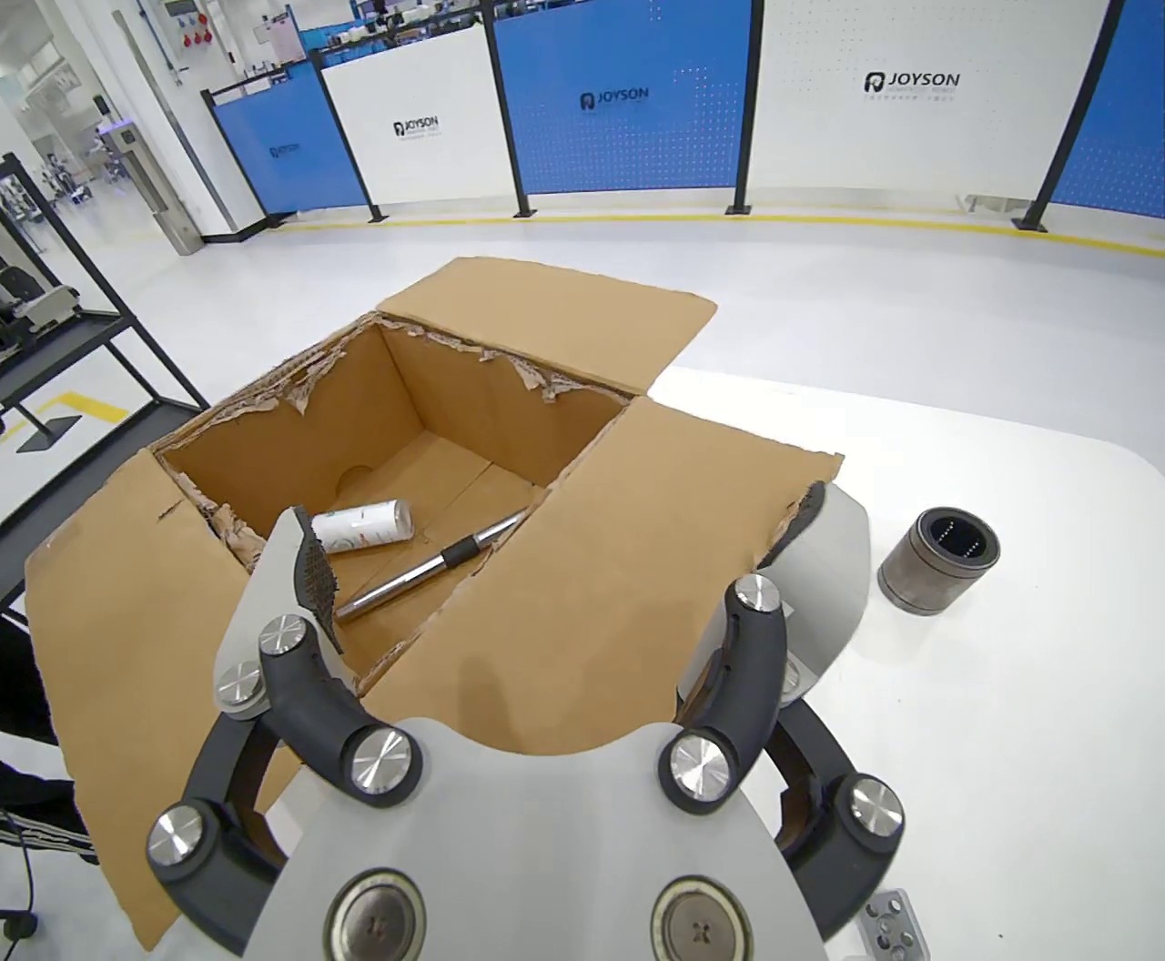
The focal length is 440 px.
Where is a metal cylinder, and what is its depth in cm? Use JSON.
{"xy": [948, 549], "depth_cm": 29.5}
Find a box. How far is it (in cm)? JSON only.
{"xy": [491, 389], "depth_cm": 39.5}
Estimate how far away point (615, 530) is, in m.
0.227
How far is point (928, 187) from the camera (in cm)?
192.6
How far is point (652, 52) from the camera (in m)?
2.042
